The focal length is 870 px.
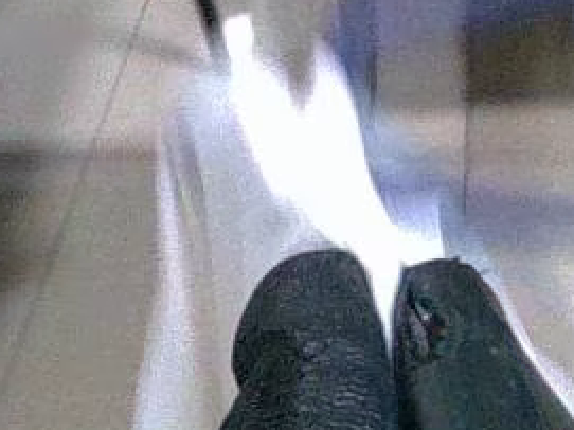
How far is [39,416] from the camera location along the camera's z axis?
3.175ft

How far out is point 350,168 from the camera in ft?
0.36

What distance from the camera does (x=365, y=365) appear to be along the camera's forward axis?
6.9cm

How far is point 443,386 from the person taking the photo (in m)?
0.07

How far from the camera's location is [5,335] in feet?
3.40

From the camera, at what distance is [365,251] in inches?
3.70

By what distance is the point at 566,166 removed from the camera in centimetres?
107.0

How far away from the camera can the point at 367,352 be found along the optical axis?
0.232 ft

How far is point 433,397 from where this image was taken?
0.07 m
